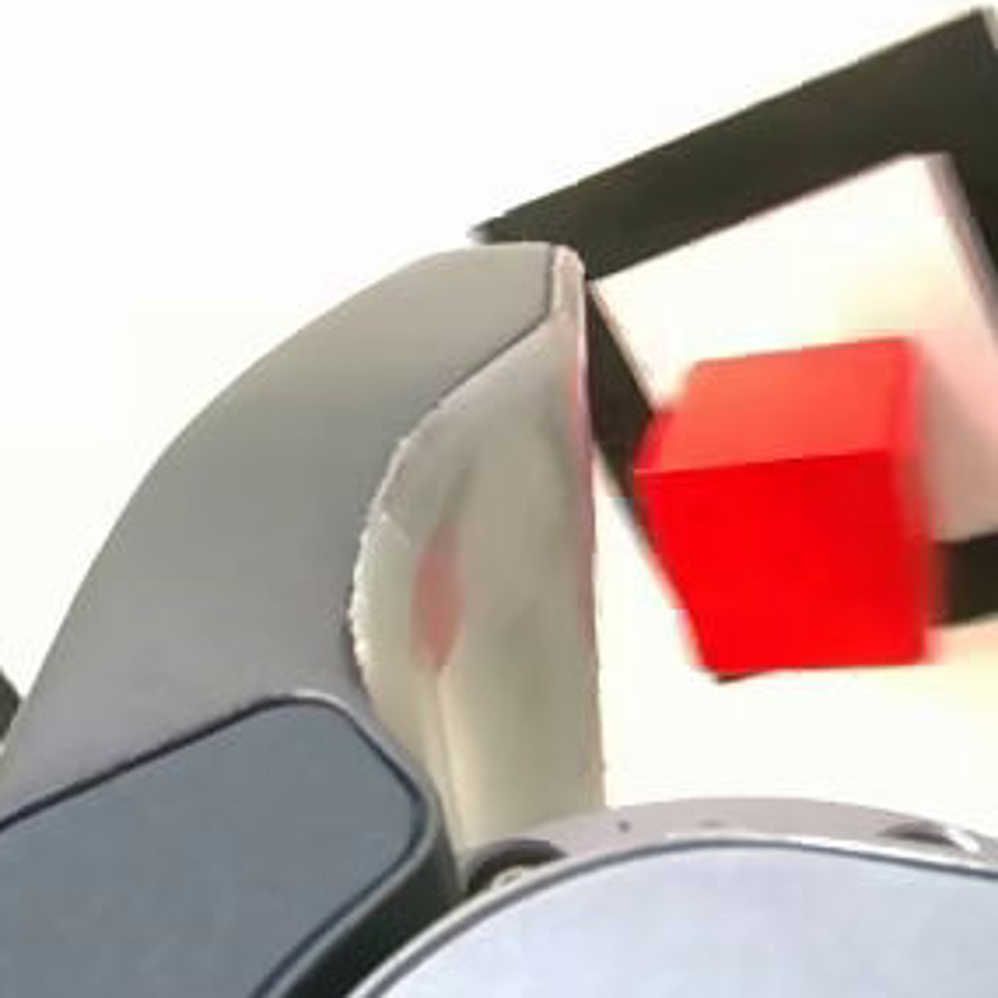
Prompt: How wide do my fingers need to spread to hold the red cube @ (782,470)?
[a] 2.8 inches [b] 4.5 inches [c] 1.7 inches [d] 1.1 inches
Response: c

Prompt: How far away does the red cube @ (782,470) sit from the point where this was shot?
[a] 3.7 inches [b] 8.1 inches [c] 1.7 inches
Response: b

